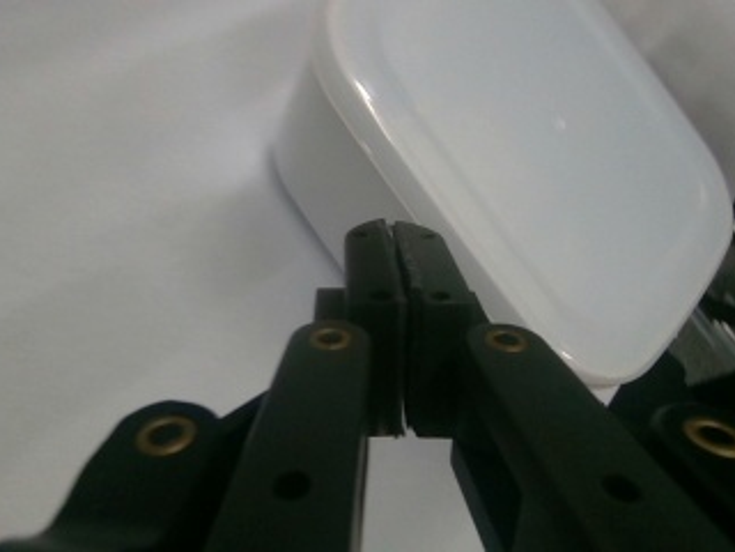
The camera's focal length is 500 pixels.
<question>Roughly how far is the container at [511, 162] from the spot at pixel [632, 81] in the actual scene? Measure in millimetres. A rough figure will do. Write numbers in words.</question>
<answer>Seventy-four millimetres</answer>
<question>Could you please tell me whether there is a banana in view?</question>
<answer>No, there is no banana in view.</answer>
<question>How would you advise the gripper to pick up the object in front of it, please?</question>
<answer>Open the jaws and grip it gently</answer>
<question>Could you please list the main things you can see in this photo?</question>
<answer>Black gripper, white container, white surface</answer>
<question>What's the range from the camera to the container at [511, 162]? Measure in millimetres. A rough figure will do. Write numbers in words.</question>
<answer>One hundred twenty-seven millimetres</answer>
